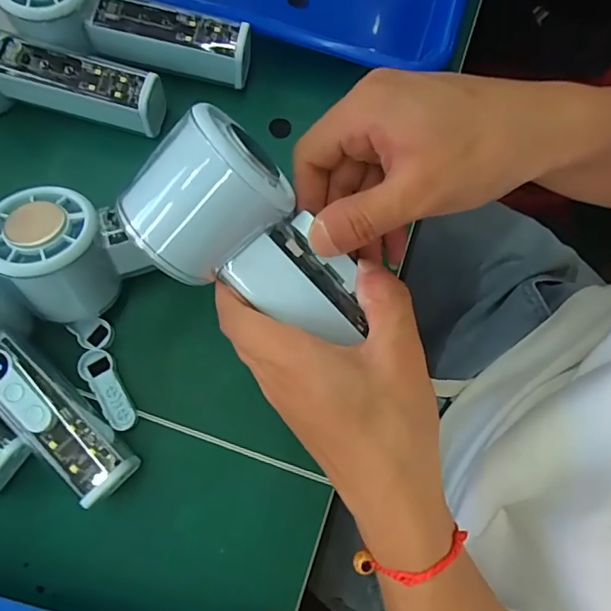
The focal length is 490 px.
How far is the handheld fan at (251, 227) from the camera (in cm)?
22.6
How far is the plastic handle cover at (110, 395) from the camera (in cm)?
28.8
